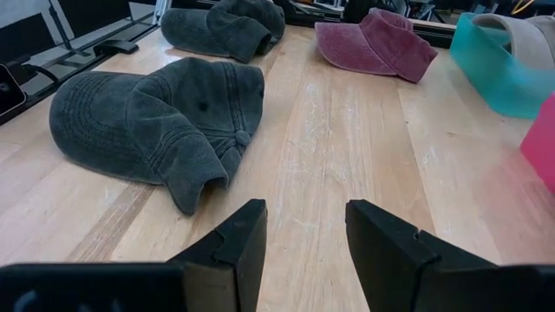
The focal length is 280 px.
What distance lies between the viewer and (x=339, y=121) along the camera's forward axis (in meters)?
0.337

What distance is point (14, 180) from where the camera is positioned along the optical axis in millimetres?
233

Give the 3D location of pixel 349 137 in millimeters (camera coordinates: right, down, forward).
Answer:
(78, -24, 317)

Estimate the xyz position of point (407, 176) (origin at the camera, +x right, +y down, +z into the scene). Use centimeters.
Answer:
(12.4, 1.7, 27.6)

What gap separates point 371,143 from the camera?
31.2 centimetres

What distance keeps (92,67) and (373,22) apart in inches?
16.33

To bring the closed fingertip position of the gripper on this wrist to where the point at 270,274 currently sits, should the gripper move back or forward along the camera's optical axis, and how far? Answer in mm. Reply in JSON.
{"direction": "forward", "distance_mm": 84}

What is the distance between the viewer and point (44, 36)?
2057 mm

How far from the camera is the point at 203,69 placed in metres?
0.297

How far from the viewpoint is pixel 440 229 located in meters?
0.232

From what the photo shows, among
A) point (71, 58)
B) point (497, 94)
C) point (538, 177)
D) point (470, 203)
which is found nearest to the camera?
point (470, 203)

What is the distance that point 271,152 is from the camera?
0.939ft

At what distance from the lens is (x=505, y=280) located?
41 millimetres

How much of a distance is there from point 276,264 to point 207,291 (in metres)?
0.163

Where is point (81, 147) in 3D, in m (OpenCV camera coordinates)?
(-0.176, -0.010, 0.249)

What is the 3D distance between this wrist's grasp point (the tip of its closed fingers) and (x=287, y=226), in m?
0.118

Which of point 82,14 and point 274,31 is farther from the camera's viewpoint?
point 82,14

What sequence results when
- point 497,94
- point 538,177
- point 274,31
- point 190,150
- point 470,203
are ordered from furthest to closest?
point 274,31, point 497,94, point 538,177, point 470,203, point 190,150

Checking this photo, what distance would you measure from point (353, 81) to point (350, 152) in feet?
0.552

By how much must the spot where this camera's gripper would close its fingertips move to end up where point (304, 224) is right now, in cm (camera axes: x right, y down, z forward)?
(0.9, 3.3, 11.6)

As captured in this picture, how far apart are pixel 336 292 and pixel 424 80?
1.263 ft

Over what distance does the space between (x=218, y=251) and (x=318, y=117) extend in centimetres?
29.3

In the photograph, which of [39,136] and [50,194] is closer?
[50,194]

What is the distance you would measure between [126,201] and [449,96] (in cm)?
43.3

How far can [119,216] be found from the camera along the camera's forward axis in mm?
216

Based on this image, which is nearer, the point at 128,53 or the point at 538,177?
the point at 538,177

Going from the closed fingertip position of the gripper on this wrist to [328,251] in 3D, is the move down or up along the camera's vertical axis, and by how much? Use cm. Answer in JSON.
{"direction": "down", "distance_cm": 5.0}
